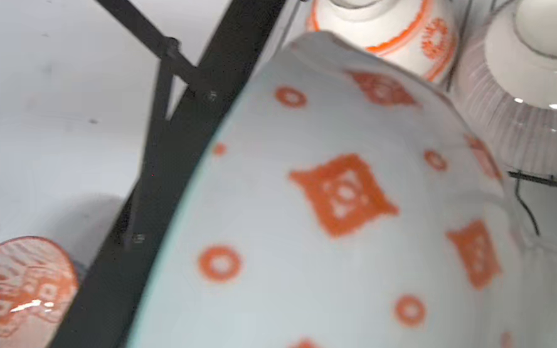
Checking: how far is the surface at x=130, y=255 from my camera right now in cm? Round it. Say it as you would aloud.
twenty-eight centimetres

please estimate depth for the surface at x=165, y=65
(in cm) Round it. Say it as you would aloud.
twenty-seven centimetres

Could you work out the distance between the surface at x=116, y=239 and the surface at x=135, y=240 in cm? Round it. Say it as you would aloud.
one centimetre

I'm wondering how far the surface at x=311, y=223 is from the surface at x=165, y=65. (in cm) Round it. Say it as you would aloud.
twenty-three centimetres

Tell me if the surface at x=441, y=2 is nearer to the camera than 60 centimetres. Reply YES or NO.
YES

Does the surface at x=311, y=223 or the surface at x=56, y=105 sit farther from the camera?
the surface at x=56, y=105

